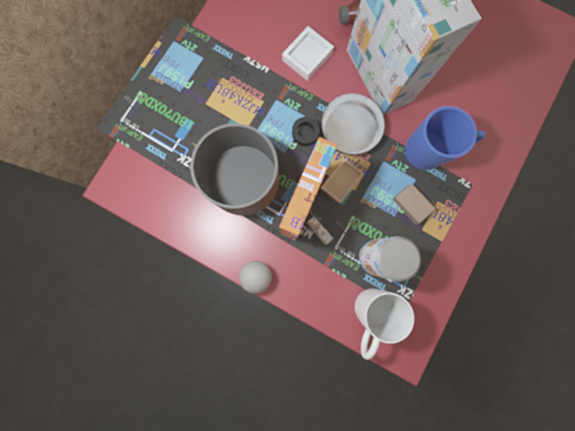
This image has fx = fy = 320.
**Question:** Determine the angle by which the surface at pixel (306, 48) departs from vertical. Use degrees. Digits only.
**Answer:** 90

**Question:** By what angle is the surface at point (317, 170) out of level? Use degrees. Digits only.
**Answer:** 0

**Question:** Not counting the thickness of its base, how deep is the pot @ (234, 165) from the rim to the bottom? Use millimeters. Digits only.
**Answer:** 99

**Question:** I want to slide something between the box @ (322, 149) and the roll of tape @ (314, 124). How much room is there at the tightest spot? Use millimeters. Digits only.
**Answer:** 45

